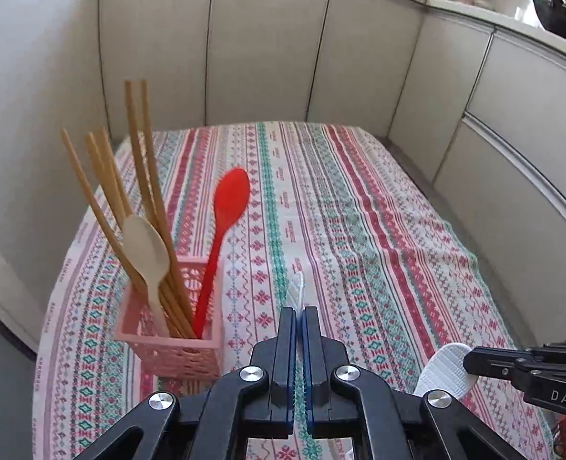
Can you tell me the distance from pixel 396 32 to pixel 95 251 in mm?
1201

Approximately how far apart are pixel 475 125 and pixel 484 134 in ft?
0.162

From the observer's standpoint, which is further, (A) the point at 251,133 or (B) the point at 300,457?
(A) the point at 251,133

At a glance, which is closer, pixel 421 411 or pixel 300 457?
pixel 421 411

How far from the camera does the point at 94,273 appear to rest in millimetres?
315

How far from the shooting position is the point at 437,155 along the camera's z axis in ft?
3.134

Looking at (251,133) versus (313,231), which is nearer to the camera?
(313,231)

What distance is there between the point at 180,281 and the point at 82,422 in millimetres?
186

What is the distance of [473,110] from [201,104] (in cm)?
95.5

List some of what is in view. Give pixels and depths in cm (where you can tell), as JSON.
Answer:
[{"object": "pink basket", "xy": [176, 335]}, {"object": "beige spoon", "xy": [146, 245], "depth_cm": 18.9}, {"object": "red spoon", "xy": [227, 200], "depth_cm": 21.4}, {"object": "striped tablecloth", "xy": [369, 214], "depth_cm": 45.8}]

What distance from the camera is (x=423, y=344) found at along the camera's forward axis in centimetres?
30.0

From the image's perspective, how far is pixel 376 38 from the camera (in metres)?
0.921

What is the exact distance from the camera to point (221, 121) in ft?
3.545

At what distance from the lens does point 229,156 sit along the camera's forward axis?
53.7 centimetres

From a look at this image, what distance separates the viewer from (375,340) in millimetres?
301

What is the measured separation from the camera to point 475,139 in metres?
0.759

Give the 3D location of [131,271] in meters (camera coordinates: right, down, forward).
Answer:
(-0.114, 0.030, 0.199)

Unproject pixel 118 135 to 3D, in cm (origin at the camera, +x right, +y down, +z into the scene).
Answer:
(-67.2, -38.6, 101.3)
